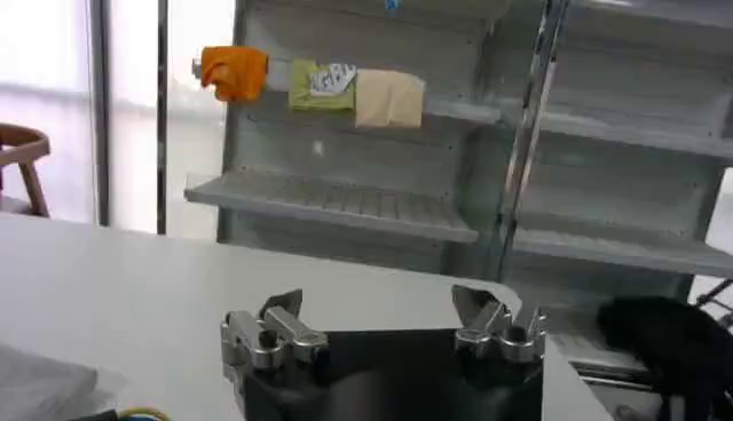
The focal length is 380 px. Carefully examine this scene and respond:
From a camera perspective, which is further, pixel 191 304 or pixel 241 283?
pixel 241 283

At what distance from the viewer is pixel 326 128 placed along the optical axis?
1452 mm

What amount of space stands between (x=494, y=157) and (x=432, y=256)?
0.519 metres

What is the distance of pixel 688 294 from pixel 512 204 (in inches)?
44.61

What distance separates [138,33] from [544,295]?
80.54 inches

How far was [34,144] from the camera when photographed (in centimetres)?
143.5

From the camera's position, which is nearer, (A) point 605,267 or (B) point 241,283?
(B) point 241,283

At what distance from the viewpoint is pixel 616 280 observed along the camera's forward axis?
1.526 metres

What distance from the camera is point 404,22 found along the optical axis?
137.2 centimetres

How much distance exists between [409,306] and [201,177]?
1.080m

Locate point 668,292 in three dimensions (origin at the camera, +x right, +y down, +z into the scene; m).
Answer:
(1.227, 0.307, 1.548)

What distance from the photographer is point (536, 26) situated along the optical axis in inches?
36.95

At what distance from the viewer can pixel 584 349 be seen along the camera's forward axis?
4.125 ft

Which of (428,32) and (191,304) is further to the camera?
(428,32)

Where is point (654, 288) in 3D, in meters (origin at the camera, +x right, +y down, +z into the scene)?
(1.166, 0.292, 1.542)

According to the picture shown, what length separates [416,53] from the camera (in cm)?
140.2

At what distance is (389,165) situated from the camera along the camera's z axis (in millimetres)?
1478

